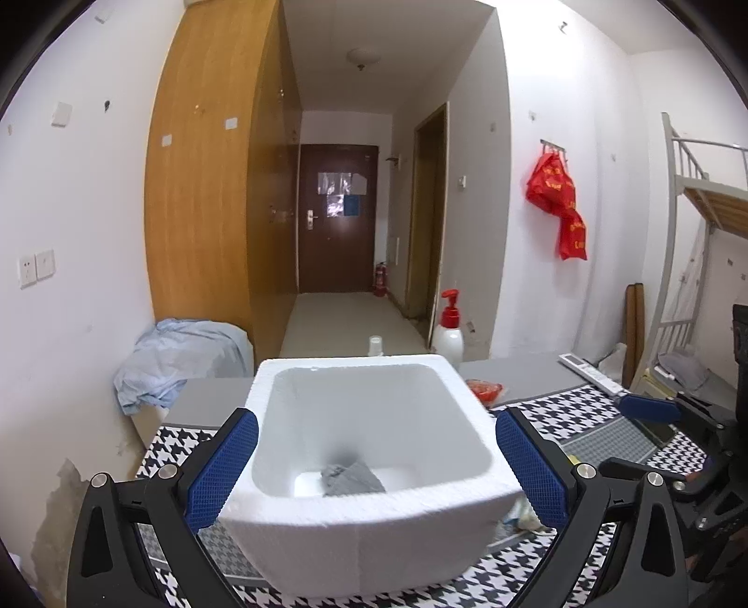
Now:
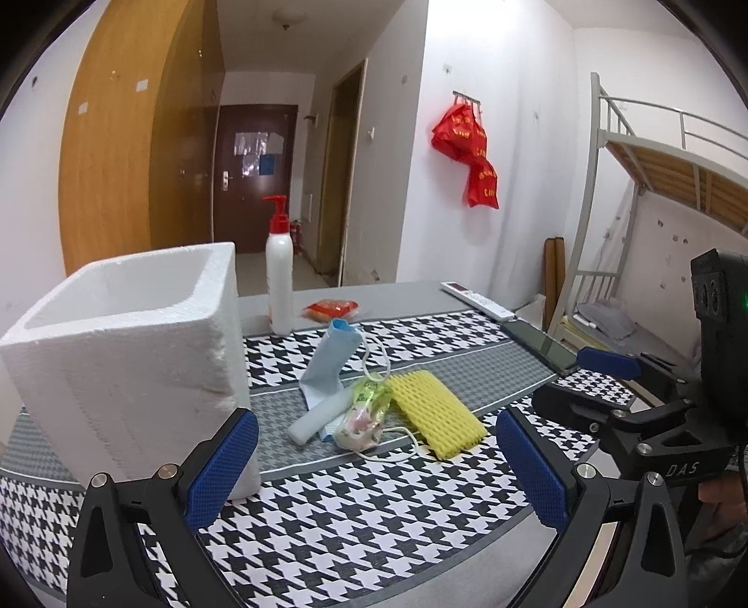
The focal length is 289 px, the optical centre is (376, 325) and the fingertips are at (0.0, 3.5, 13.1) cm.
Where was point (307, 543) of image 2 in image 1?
[504, 605]
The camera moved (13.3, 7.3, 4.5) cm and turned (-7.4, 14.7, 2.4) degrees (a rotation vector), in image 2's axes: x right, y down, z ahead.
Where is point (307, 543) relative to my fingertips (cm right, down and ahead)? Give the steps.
In image 1: (504, 605)
Lens distortion: too large to triangulate
Depth by eye ≈ 16.1 cm
Right of the camera ≈ -5.0 cm
Down from the camera ≈ 15.9 cm
Offset = (right, down, depth) - fingertips = (-5.0, 15.9, 16.1) - (0.0, 3.5, 13.1) = (-5.0, 12.4, 3.0) cm
Between the fingers? no
